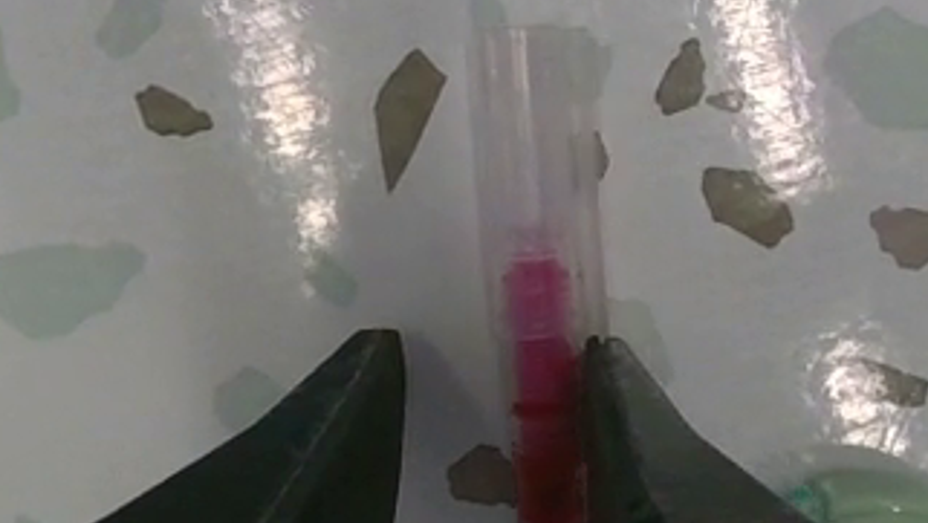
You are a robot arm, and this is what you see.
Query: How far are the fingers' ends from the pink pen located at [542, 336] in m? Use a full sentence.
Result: The straight-line distance between the gripper tips and the pink pen located at [542, 336] is 0.007 meters.
